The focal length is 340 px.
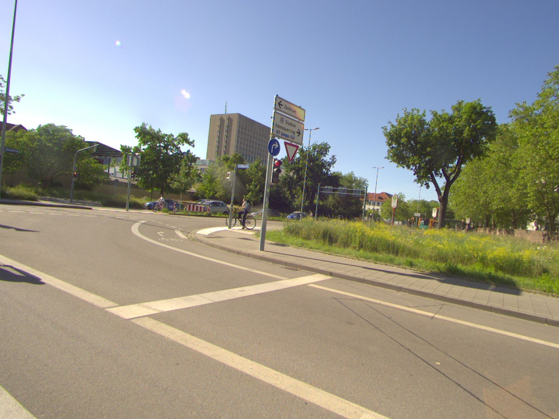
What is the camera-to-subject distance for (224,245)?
41.9 feet

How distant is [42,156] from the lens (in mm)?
39512

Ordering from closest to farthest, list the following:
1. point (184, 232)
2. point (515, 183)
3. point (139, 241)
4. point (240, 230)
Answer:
point (139, 241) → point (184, 232) → point (240, 230) → point (515, 183)

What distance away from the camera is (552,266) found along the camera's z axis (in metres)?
10.4

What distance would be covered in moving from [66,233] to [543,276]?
1492 cm

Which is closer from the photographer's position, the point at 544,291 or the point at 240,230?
the point at 544,291

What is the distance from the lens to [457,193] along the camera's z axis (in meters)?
51.4

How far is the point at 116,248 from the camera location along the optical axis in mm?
9933

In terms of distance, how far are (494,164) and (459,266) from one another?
3219 centimetres

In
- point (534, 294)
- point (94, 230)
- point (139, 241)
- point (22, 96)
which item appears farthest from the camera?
point (22, 96)

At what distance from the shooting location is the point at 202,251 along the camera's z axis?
1152 centimetres

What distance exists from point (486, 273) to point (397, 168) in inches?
740

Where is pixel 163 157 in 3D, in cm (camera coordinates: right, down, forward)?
(-1705, -734, 5227)

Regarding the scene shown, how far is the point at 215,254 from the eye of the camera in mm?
11098

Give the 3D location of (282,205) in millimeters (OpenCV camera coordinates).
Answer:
(868, -746, 79451)

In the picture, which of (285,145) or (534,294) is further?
(285,145)

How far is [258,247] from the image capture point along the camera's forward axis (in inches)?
512

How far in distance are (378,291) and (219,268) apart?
400 cm

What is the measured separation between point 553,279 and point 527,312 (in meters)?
4.47

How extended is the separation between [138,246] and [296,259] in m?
4.91

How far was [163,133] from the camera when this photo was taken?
2281 inches

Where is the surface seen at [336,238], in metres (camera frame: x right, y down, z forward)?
(2.47, 1.21, 14.82)
